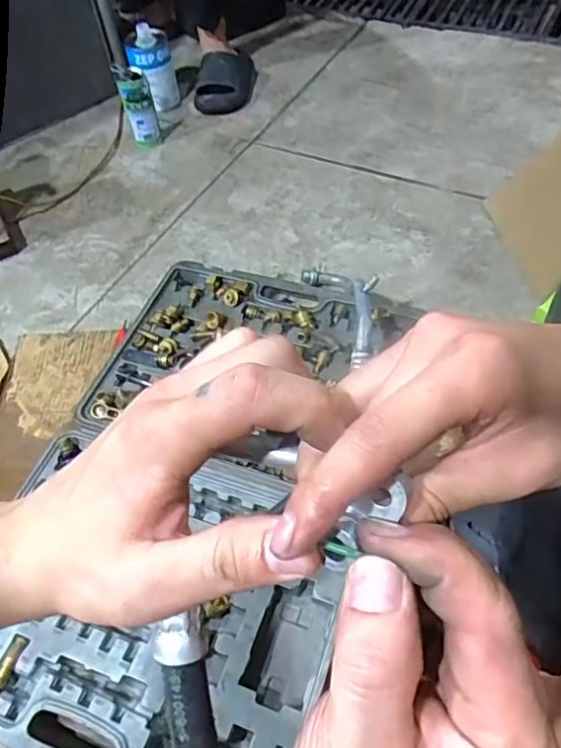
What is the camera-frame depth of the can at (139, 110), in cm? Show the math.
Opposite edges: (128, 67), (151, 145)
Real size across the line of sight ~ 18.1 cm
Apparent size = sqrt((151 - 128)**2 + (145 - 67)**2) = 81 px
Focal length ~ 560 px
Depth = focal length * real size / apparent size = 560 * 18.1 / 81 = 125.1 cm
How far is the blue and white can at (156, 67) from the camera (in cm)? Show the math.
Opposite edges: (140, 22), (164, 112)
Real size across the line of sight ~ 22.2 cm
Apparent size = sqrt((164 - 140)**2 + (112 - 22)**2) = 93 px
Depth = focal length * real size / apparent size = 560 * 22.2 / 93 = 133.7 cm
